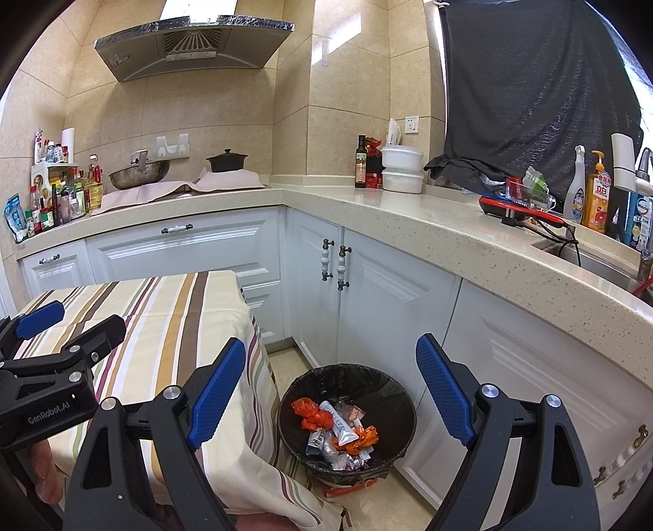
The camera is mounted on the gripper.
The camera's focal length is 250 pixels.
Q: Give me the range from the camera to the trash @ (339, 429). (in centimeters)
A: That's 45.7 cm.
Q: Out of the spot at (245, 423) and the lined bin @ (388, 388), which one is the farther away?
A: My answer is the lined bin @ (388, 388).
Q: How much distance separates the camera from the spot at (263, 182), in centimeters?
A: Estimated at 135.1 cm.
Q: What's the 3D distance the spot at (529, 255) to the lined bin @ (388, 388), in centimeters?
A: 39.8 cm
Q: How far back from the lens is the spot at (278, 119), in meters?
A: Somewhere near 1.165 m.
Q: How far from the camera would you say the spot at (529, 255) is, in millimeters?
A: 228 mm.
